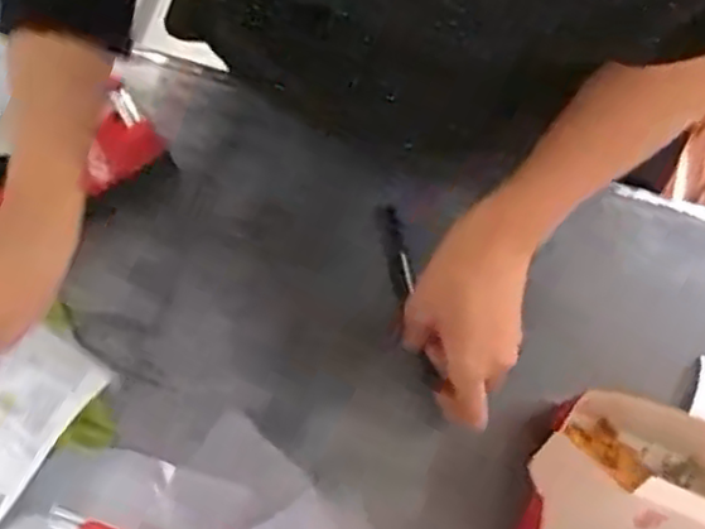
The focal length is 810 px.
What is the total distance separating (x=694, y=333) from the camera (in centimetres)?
62.0

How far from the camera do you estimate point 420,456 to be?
0.58 meters

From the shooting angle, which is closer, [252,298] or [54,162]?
[54,162]

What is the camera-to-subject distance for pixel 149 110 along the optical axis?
22.83 inches

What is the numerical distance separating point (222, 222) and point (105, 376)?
0.597ft

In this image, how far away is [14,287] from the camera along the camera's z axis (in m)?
0.40

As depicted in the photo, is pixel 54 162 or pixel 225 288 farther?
pixel 225 288

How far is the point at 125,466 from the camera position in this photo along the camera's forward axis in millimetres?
546

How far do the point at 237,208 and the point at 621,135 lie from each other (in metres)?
0.28

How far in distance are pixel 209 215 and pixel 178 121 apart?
72 mm

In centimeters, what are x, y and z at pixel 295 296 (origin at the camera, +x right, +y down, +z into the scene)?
(-4.3, 2.3, 60.2)

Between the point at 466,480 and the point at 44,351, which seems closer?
the point at 44,351

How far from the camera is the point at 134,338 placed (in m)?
0.57

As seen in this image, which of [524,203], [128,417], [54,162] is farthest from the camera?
[128,417]

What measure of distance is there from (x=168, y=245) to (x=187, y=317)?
0.06 metres

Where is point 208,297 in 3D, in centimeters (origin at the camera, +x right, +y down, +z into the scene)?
(-10.6, 2.4, 59.4)

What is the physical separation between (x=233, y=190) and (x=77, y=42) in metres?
0.22

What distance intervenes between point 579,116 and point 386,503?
282 mm

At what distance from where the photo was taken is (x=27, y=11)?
0.40 meters

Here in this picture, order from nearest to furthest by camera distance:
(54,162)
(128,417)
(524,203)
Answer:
(54,162) < (524,203) < (128,417)

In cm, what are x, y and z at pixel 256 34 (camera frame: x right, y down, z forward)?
(-7.1, -16.9, 59.3)

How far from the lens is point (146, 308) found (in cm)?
58.2

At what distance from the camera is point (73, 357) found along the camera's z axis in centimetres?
44.7
